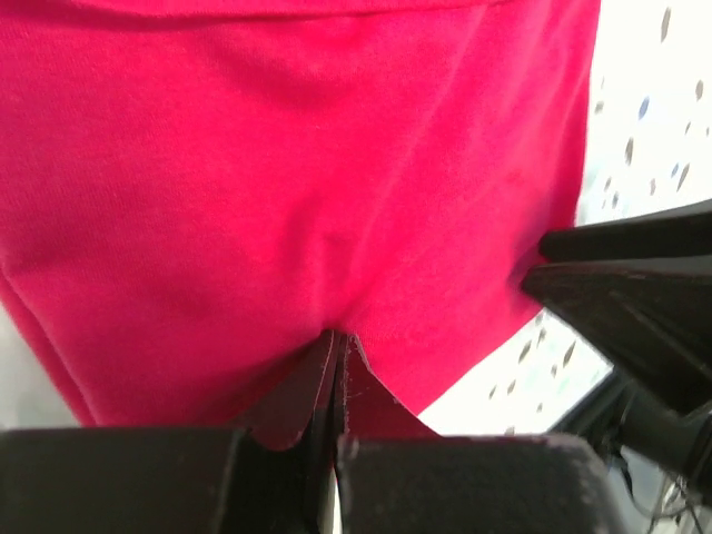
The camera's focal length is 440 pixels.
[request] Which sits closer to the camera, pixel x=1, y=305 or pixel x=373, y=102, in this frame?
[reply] Pixel x=1, y=305
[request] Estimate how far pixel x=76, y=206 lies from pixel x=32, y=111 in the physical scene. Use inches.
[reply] 0.7 in
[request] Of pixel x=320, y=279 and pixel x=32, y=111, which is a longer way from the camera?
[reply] Pixel x=320, y=279
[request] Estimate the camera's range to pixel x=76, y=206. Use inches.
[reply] 3.5 in
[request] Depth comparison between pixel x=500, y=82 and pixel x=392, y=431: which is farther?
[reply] Pixel x=500, y=82
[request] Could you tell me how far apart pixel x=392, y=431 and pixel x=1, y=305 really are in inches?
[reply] 3.4 in
